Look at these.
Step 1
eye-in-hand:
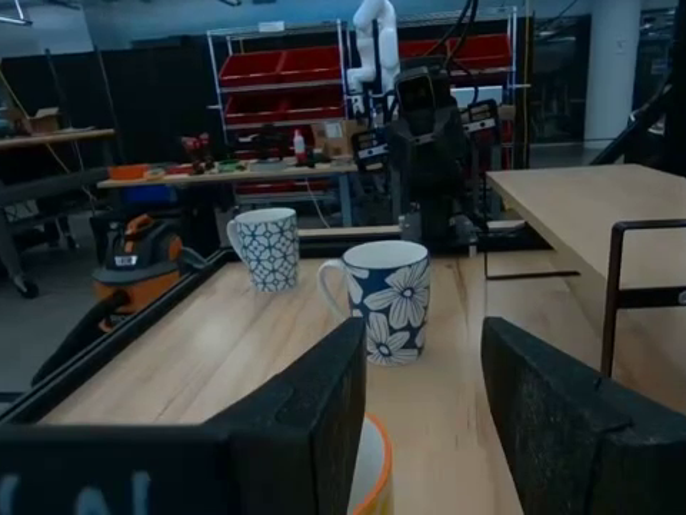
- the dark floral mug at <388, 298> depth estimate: 418mm.
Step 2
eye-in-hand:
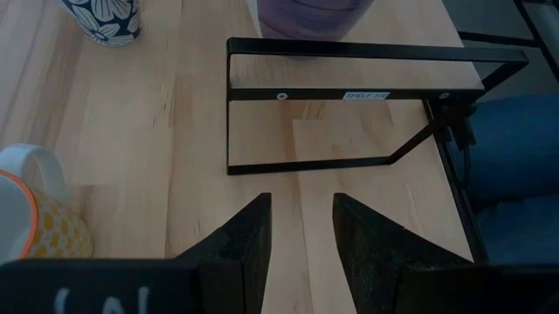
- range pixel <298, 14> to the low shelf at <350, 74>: 60mm.
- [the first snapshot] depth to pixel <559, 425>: 67mm.
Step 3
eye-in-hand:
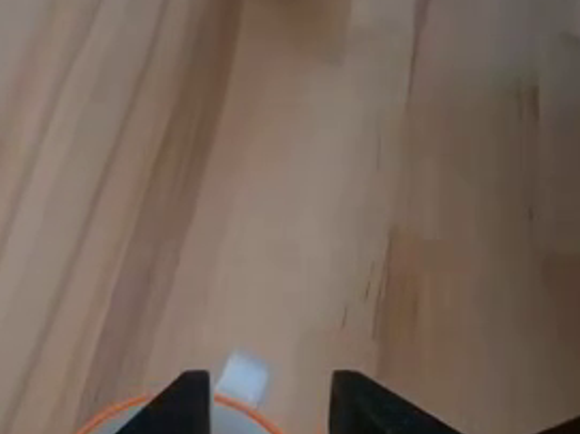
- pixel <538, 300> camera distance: 413mm.
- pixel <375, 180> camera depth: 423mm.
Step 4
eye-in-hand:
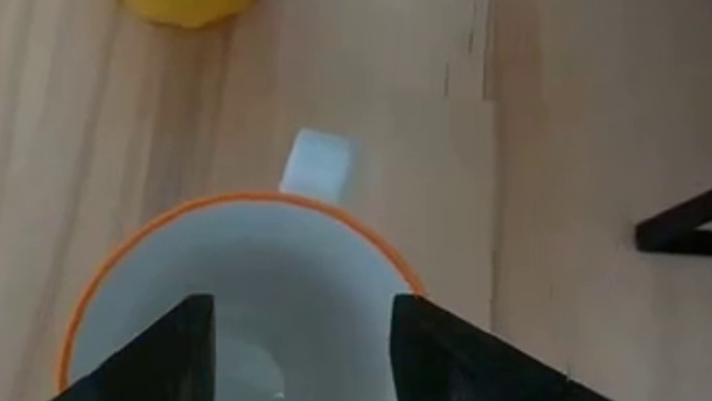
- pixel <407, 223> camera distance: 275mm.
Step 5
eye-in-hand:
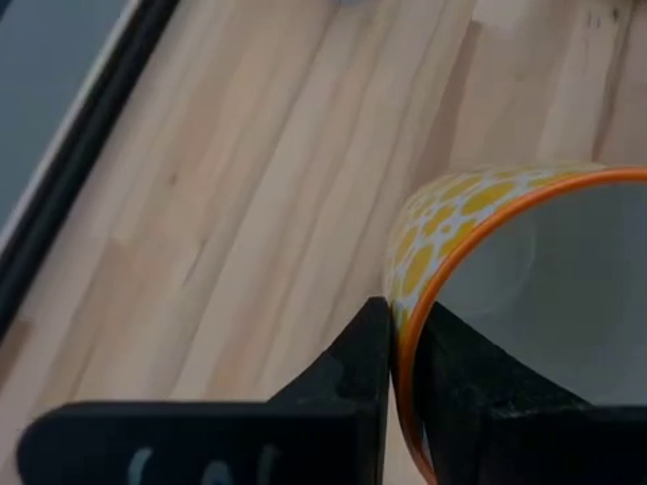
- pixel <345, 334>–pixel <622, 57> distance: 452mm.
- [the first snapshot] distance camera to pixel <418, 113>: 576mm.
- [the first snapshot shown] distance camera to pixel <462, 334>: 498mm.
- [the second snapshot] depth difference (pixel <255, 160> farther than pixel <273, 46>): 170mm.
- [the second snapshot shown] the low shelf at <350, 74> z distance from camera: 194mm.
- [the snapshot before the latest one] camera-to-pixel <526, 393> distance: 74mm.
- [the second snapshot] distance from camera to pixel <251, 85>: 178mm.
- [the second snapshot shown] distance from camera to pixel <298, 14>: 153mm.
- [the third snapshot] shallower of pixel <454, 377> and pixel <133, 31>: Pixel <454, 377>.
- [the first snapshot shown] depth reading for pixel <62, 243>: 4166mm.
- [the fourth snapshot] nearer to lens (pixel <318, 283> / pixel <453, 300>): Pixel <318, 283>.
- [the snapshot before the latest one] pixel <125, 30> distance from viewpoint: 275mm.
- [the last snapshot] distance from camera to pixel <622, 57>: 384mm.
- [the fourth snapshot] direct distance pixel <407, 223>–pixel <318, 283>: 120mm.
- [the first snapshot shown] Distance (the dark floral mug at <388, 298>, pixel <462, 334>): 129mm.
